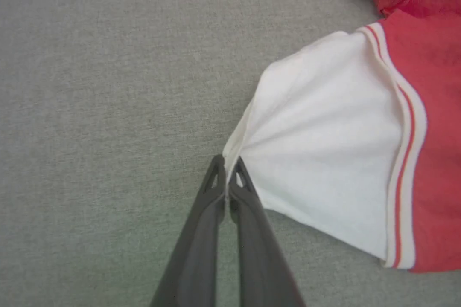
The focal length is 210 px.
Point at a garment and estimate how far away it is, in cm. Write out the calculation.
Location: (363, 134)
Endpoints: (358, 29), (358, 247)
Span in pixels = 247 − 29 = 218 px
Physical span ≈ 14.4 cm
Distance = focal length × physical span ÷ span in pixels = 210 × 14.4 ÷ 218 = 13.9 cm
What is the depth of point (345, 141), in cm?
12.6
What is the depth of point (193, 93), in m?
0.140
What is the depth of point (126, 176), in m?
0.128
